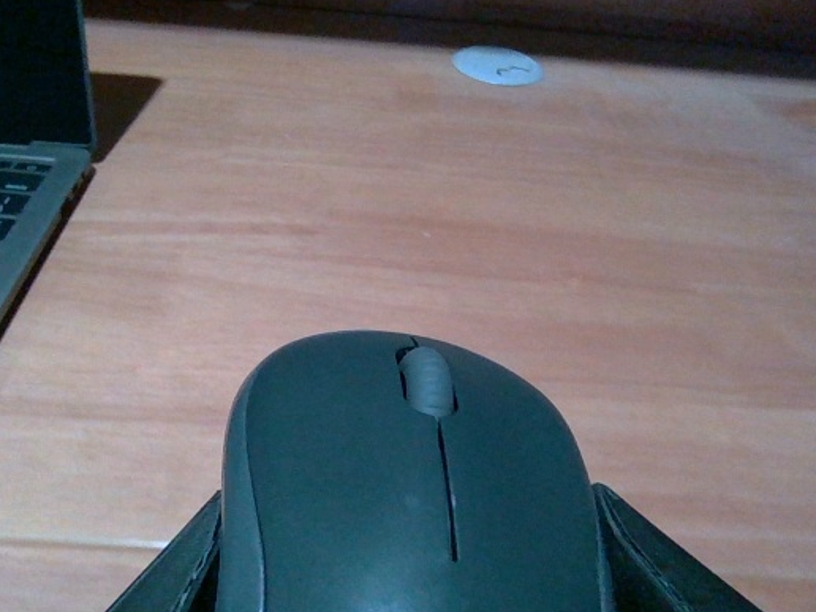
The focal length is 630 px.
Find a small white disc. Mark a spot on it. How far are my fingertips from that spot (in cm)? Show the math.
Where the fingertips would meet: pixel (402, 514), depth ≈ 10.0 cm
Small white disc: pixel (495, 64), depth ≈ 47.5 cm
Ahead = object depth − fingertip depth = 47.5 − 10.0 = 37.5 cm
Right of the fingertips ≈ 10.0 cm
Down from the fingertips ≈ -25.7 cm
Distance = √(ahead² + right² + down²) = √(37.5² + 10.0² + (-25.7)²) = 46.5 cm
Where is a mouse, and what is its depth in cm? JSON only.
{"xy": [404, 596], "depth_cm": 7.1}
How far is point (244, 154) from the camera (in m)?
0.350
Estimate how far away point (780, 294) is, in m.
0.309
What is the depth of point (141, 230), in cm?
29.4
